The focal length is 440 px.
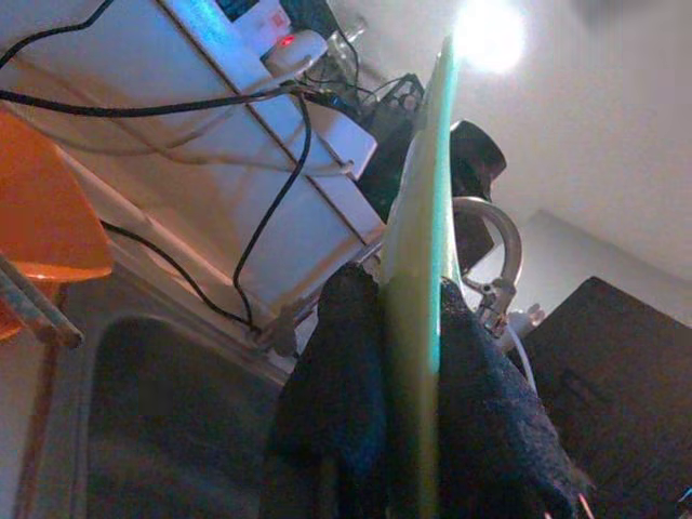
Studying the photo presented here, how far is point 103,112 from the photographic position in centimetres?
35.2

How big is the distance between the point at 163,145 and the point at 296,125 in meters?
0.139

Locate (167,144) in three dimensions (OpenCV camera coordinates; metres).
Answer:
(-0.186, -0.119, 0.453)

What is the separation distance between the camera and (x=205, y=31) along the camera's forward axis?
0.400 metres

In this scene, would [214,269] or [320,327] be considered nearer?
[320,327]

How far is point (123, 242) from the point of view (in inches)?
18.38

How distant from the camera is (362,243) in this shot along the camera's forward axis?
0.611 m

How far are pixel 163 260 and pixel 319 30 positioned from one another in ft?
1.031

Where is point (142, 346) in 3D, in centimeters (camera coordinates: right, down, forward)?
(-18.9, 7.9, 40.4)

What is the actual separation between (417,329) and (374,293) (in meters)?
0.019

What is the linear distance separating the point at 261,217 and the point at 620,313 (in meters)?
0.562

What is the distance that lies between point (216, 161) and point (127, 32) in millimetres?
145

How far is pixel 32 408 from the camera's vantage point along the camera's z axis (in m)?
0.232

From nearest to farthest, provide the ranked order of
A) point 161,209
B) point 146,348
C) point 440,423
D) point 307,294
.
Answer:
point 440,423 → point 146,348 → point 161,209 → point 307,294

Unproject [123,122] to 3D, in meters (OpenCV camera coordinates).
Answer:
(-0.217, -0.133, 0.425)

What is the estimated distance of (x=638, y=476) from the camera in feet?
1.885

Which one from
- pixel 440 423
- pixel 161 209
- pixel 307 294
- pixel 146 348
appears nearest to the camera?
pixel 440 423

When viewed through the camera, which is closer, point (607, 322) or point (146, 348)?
point (146, 348)

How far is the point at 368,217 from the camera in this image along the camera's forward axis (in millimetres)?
584

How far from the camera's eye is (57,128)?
0.409 meters

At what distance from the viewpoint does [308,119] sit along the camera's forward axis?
47.7 cm

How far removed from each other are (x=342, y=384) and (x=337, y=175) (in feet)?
1.599

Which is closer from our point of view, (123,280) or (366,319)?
(366,319)
